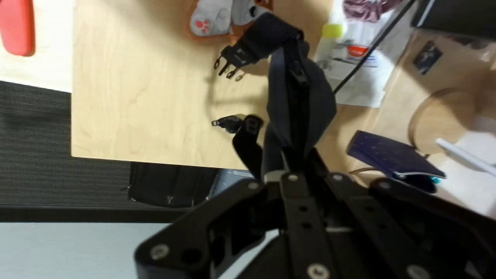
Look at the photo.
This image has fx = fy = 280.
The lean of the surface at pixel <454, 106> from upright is 89 degrees.
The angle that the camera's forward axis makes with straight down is 31 degrees.
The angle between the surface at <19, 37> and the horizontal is 7 degrees.
